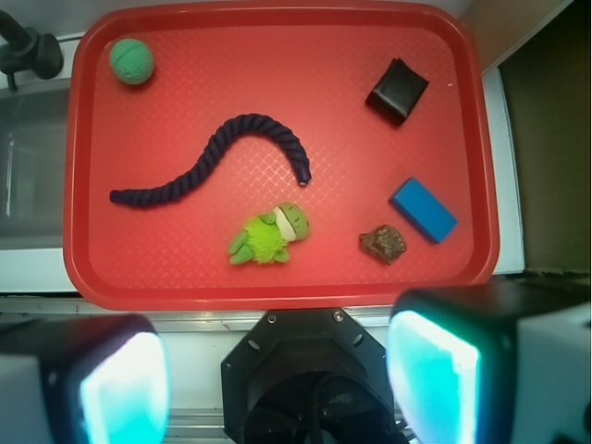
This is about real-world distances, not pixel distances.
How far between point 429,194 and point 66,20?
1.334ft

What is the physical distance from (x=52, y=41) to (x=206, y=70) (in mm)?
165

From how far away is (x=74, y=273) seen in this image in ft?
0.88

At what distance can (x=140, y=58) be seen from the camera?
275 mm

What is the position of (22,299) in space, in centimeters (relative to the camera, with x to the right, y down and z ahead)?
(-25.4, 7.2, 27.9)

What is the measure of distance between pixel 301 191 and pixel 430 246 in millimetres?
134

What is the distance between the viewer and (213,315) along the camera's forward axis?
0.28 m

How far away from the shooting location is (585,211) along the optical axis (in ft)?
0.74

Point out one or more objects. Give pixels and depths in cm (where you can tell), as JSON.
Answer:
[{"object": "red tray", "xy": [277, 289], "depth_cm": 27.9}, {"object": "green plush toy", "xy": [268, 235], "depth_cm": 25.7}, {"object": "green ball", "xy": [130, 60], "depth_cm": 27.3}, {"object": "dark blue rope", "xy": [213, 162]}, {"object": "rock", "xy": [383, 242], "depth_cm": 25.7}, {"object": "blue block", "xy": [423, 210], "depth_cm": 27.3}]

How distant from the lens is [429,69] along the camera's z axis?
0.30m

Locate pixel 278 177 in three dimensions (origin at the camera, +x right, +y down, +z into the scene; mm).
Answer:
(-2, -46, 288)

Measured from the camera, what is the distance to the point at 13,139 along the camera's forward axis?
28.9 centimetres

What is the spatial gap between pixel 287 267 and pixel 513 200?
238mm

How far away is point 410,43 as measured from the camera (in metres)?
0.30

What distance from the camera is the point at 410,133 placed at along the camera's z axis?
11.52 inches
